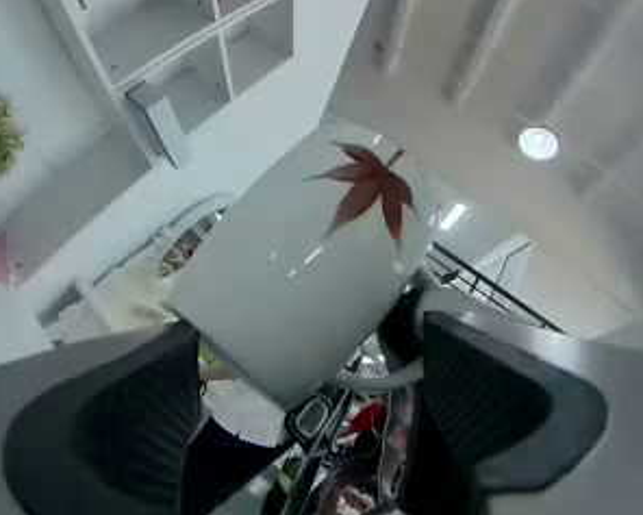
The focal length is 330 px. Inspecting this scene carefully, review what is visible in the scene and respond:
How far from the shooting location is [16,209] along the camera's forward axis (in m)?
0.757

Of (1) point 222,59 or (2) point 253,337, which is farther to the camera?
(1) point 222,59

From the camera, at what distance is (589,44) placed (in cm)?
315.4

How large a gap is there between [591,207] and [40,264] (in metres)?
7.174

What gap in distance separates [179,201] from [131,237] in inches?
11.12

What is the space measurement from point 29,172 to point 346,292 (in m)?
1.085

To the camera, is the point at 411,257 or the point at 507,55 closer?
the point at 411,257

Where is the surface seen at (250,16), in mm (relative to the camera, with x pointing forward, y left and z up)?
(960, 259, 866)

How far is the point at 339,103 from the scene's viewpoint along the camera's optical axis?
19.459 feet

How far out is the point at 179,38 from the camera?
628 mm

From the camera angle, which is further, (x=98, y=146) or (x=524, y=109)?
(x=524, y=109)

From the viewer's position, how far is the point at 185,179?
140.1cm

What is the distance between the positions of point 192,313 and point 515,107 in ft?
20.273

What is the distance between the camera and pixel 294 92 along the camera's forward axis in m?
1.707

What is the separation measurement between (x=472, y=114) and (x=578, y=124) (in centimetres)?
192.2

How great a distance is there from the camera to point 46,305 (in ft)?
3.726

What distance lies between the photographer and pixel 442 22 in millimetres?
4286

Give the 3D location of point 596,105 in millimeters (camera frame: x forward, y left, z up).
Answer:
(3696, -4120, 1953)

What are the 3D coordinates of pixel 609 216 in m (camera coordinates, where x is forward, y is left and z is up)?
(4.929, -5.193, 0.423)

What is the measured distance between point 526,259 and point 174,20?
6375mm

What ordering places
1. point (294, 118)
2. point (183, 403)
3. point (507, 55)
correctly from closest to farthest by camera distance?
1. point (183, 403)
2. point (294, 118)
3. point (507, 55)

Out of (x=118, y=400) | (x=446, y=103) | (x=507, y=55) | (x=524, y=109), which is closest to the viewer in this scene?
(x=118, y=400)

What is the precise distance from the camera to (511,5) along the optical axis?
3.391m
